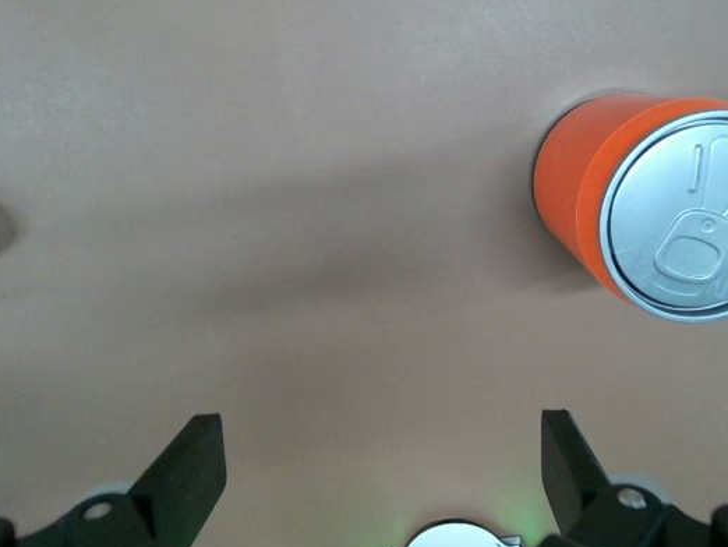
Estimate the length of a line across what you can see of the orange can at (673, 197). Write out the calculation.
Real span ≈ 17.6 cm
Endpoints: (623, 298), (722, 101)
Apparent span = √((722 - 623)² + (298 - 101)²) = 220 px
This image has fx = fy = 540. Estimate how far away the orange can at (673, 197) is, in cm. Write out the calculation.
Depth = focal length × real span / apparent span = 540 × 17.6 / 220 = 43.2 cm
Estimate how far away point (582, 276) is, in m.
0.638
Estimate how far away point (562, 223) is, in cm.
51.2
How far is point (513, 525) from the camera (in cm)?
73.1
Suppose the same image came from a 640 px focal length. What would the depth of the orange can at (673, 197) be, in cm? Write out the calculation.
Depth = focal length × real span / apparent span = 640 × 17.6 / 220 = 51.2 cm
